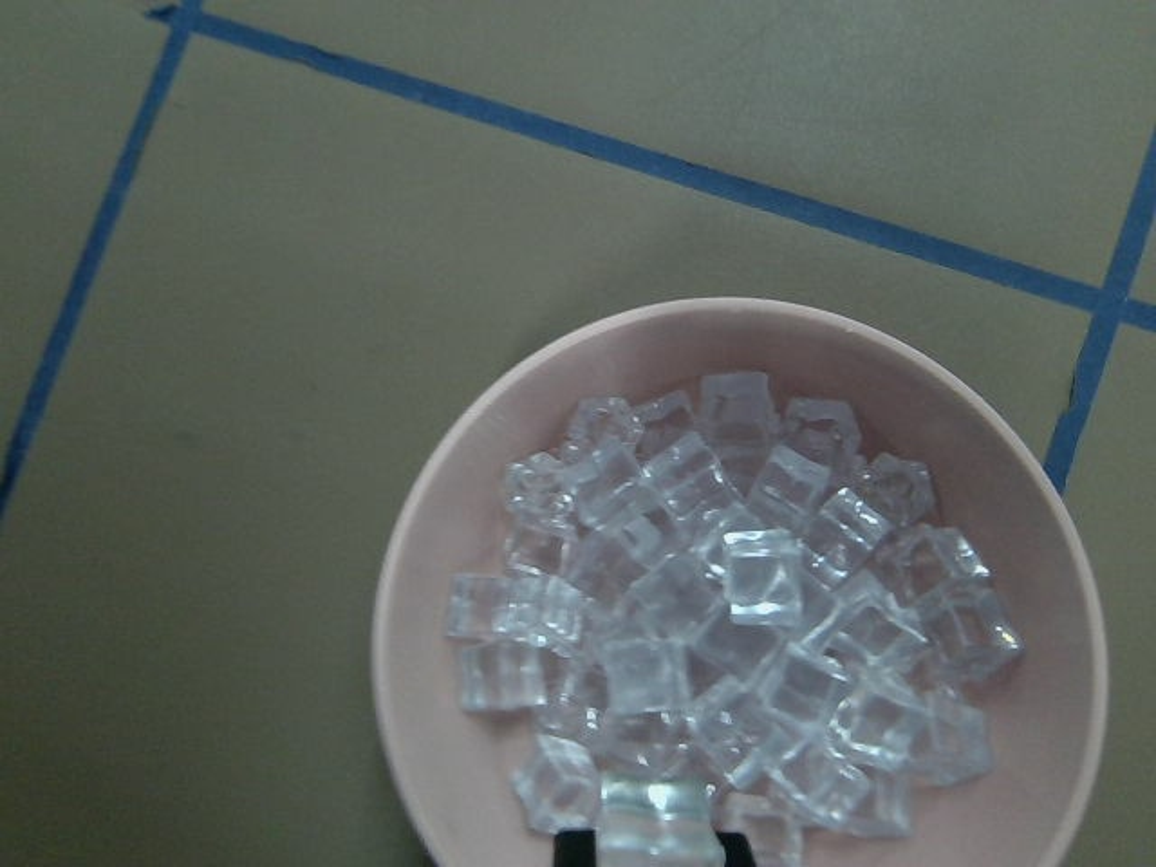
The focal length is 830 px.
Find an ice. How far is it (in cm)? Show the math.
Location: (555, 784)
Edge pixels: (546, 831), (568, 741)
Apparent size = √((568 - 546)² + (831 - 741)²) = 93 px
True size ≈ 3.0 cm
Depth = focal length · true size / apparent size = 830 · 3.0 / 93 = 26.8 cm
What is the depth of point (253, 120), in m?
0.36
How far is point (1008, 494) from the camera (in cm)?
24.2
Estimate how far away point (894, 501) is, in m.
0.28
